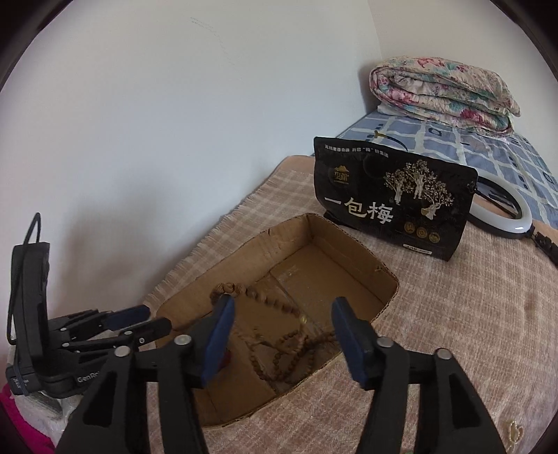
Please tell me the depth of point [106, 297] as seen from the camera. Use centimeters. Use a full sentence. In camera coordinates, point [106, 297] has a depth of 28.9 cm.
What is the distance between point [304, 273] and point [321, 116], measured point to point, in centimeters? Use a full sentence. The estimated distance from point [321, 116] to point [304, 273] is 56.3 cm.
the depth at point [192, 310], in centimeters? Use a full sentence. From the viewpoint of this photo, point [192, 310] is 27.1 cm away.
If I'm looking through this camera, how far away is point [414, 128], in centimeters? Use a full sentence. Measured from the camera, point [414, 128] is 63.4 cm away.
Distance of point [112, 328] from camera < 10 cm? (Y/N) N
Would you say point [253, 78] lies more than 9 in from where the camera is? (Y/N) Y
